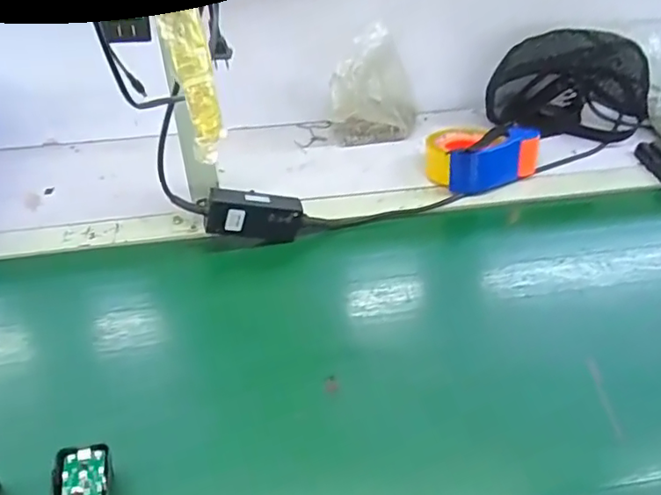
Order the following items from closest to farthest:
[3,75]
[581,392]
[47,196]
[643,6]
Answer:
[581,392] < [47,196] < [3,75] < [643,6]

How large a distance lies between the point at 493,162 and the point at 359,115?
221mm

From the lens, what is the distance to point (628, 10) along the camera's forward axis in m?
1.56

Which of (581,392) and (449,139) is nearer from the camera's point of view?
(581,392)

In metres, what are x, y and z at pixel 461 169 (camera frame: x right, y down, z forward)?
(0.179, -0.107, 0.781)

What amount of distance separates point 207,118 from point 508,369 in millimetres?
637

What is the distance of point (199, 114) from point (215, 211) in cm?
43.9

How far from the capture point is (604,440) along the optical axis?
64.8 cm

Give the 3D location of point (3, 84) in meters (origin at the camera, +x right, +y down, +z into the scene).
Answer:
(-0.627, -0.312, 1.091)

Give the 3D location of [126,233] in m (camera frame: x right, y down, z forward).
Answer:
(-0.267, -0.019, 0.746)

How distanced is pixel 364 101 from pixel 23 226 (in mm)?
514

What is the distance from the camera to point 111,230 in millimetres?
751

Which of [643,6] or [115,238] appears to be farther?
[643,6]

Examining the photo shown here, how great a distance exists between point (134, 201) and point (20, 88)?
0.50 m

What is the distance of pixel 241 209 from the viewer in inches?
26.85

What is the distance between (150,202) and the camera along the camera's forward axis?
783mm

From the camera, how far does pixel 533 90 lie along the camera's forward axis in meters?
1.00

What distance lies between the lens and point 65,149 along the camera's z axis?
0.93 meters

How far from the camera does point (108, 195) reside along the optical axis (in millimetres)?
807

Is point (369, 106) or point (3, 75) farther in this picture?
point (3, 75)

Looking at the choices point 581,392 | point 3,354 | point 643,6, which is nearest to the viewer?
point 3,354

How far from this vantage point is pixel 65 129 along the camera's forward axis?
974 millimetres

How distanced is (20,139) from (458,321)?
76.9 cm
